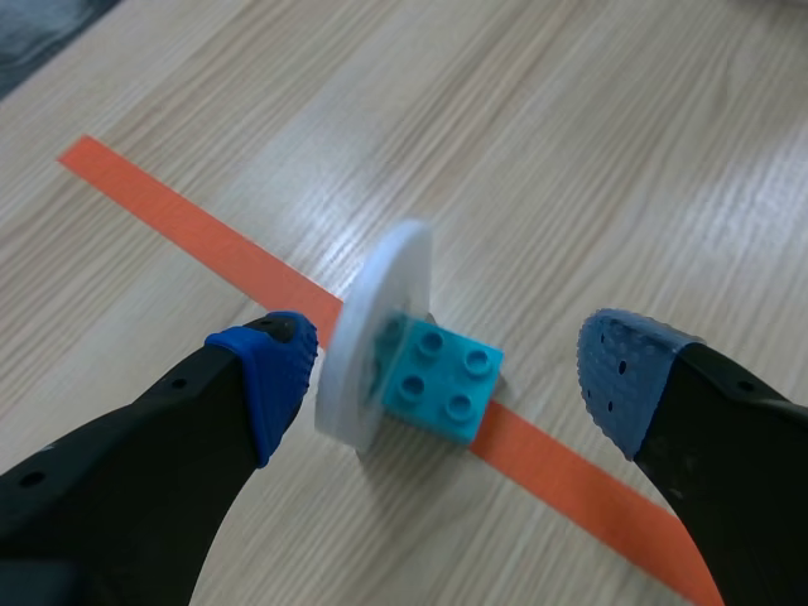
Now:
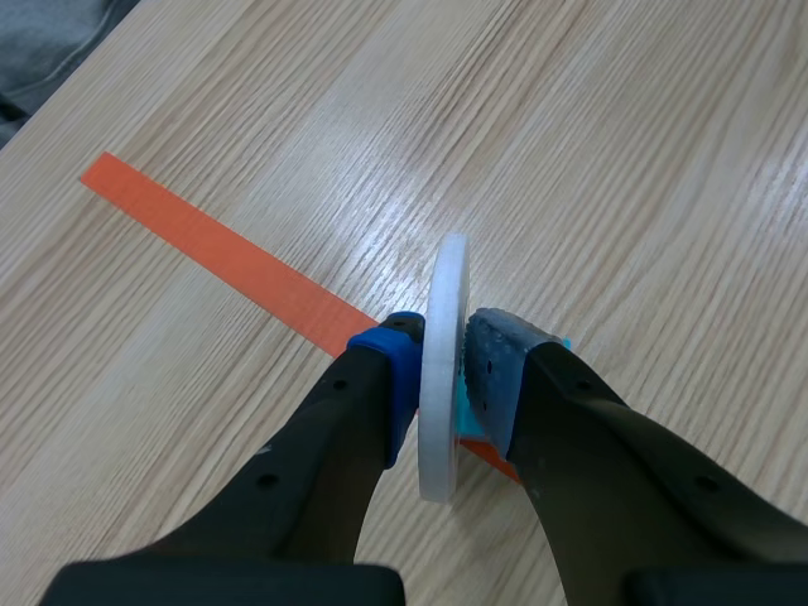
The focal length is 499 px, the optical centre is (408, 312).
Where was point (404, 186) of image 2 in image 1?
[383, 186]
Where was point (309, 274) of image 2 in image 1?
[289, 262]
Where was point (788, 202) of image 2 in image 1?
[717, 221]
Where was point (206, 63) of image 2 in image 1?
[195, 60]
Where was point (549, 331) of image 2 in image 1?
[510, 323]
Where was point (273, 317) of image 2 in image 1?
[251, 300]
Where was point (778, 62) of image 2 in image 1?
[710, 104]
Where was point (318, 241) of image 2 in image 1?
[299, 232]
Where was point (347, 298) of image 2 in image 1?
[325, 286]
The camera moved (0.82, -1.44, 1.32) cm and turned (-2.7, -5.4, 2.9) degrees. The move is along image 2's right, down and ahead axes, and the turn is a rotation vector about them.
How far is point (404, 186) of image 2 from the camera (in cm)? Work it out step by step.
Match in image 1: (383, 186)
Lens distortion: small
Without the rotation = (383, 186) rotated by (2.7, 5.4, -2.9) degrees = (423, 161)
Shift in y = 161 - 186 = -25 px
Pixels from centre = 161 - 312 = -151 px
Depth = (focal length * move down - pixels from centre * move ahead) / shift = (499 * (-1.44) - (-151) * 1.32) / (-25) = (-718.56 - (-199.32)) / (-25) = -519.24 / (-25) = 20.8 cm
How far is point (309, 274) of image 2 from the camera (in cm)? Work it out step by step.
Match in image 1: (289, 262)
Lens distortion: small
Without the rotation = (289, 262) rotated by (2.7, 5.4, -2.9) degrees = (334, 244)
Shift in y = 244 - 274 = -30 px
Pixels from centre = 244 - 312 = -68 px
Depth = (focal length * move down - pixels from centre * move ahead) / shift = (499 * (-1.44) - (-68) * 1.32) / (-30) = (-718.56 - (-89.76)) / (-30) = -628.8 / (-30) = 21.0 cm
